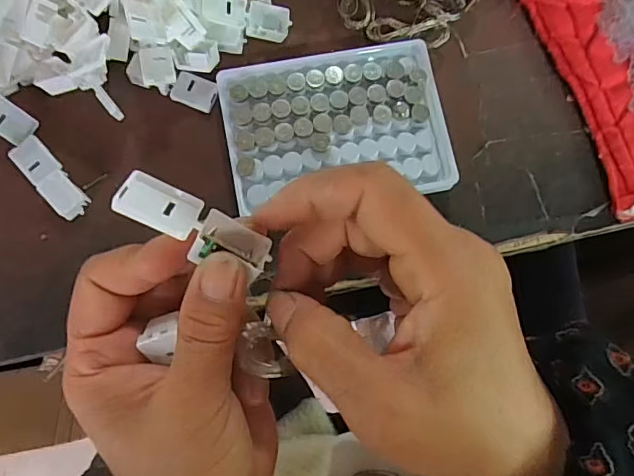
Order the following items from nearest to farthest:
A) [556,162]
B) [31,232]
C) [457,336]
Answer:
1. [457,336]
2. [31,232]
3. [556,162]

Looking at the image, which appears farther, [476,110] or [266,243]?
[476,110]

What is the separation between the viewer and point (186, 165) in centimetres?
31.2

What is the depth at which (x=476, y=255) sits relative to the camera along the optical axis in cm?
16.1

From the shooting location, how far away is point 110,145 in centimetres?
30.9

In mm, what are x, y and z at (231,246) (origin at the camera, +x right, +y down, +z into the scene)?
(-32, 3, 189)

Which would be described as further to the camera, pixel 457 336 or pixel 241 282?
pixel 241 282

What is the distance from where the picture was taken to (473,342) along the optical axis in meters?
0.15

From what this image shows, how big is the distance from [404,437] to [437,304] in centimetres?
4.1

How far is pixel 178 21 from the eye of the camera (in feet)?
0.95

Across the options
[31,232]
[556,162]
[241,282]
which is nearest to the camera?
[241,282]

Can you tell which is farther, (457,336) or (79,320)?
(79,320)

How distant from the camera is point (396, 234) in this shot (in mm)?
160

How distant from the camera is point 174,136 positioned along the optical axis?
315 millimetres

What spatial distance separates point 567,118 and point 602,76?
0.115 feet

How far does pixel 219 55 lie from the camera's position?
1.039 ft

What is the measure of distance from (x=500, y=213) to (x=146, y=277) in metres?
0.23

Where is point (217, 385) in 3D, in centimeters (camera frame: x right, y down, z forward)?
(-3.4, 5.1, 17.3)

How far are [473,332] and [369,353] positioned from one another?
0.03m

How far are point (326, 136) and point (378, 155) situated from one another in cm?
3.3

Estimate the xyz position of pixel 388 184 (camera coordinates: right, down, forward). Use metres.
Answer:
(0.022, -0.017, 0.160)

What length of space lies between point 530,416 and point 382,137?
0.19m

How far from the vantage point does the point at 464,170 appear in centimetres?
32.1
